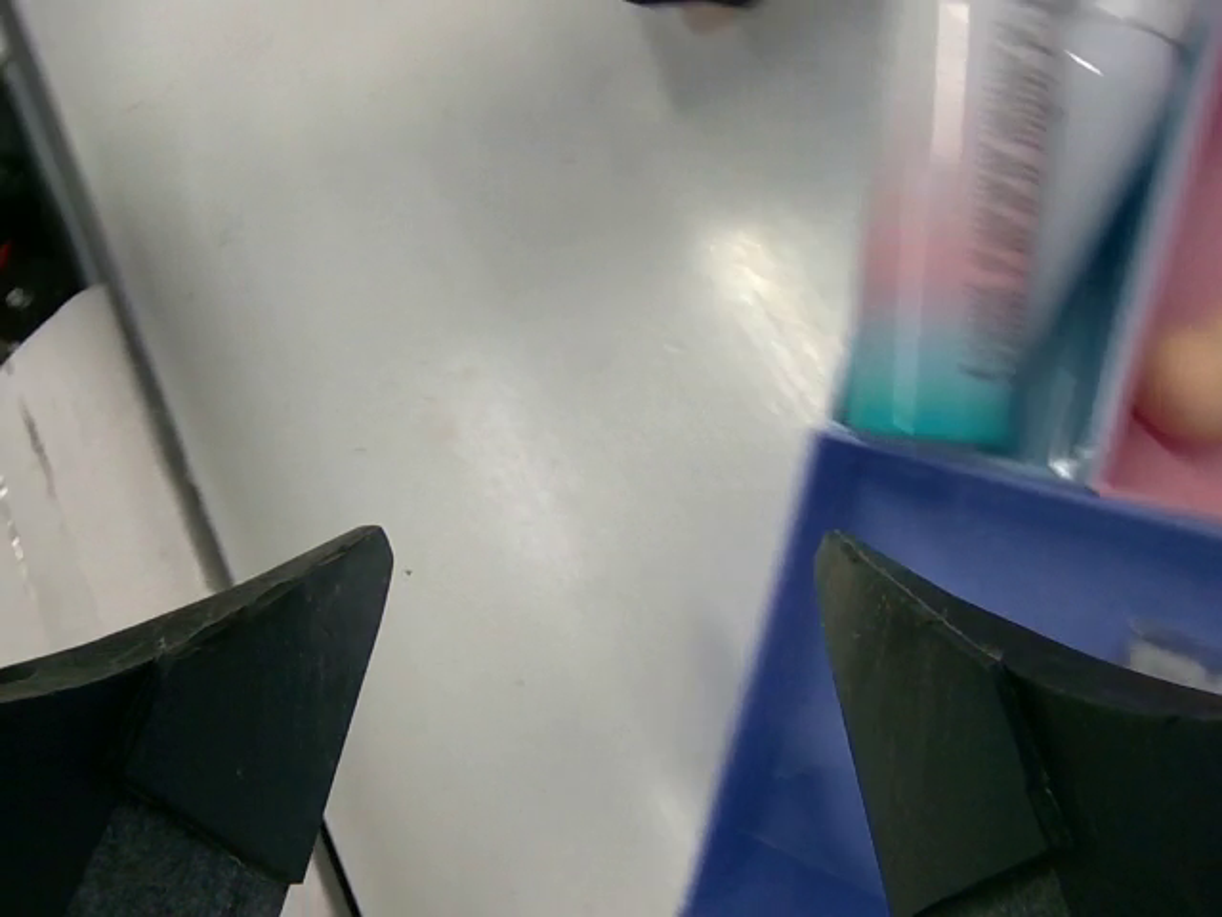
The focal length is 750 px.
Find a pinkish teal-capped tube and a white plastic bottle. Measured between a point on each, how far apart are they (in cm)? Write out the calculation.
Pinkish teal-capped tube: pixel (944, 319), depth ~ 19.4 cm
White plastic bottle: pixel (1121, 42), depth ~ 20.2 cm
Gap in the image plane ~ 9.3 cm
Depth gap = 20.2 - 19.4 = 0.8 cm
Straight-line distance = sqrt(gap in the image plane**2 + depth gap**2) = sqrt(9.3**2 + 0.8**2) = 9.3 cm
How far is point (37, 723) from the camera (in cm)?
6.3
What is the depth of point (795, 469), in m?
0.305
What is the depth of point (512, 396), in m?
0.356
